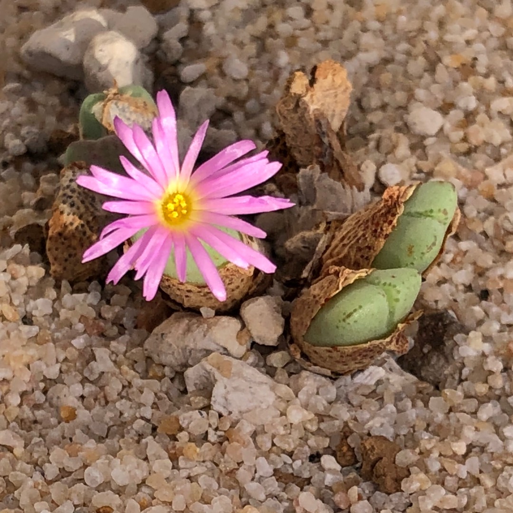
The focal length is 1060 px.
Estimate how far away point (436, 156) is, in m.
0.123
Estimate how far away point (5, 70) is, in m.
0.138
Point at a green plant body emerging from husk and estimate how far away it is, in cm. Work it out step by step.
Pixel: (365, 309)
Endpoints: (306, 341), (420, 277)
Apparent span = sqrt((420 - 306)**2 + (341 - 277)**2) = 131 px
Real span ~ 1.2 cm
Distance from the camera = focal length * real span / apparent span = 1060 * 1.2 / 131 = 9.7 cm
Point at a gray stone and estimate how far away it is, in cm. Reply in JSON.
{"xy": [193, 339], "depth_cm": 10.6}
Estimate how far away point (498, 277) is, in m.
0.115
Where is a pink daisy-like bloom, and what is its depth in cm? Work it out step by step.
Pixel: (181, 204)
Endpoints: (78, 183), (290, 206)
Apparent span = sqrt((290 - 78)**2 + (206 - 183)**2) = 213 px
Real span ~ 1.8 cm
Distance from the camera = focal length * real span / apparent span = 1060 * 1.8 / 213 = 9.0 cm
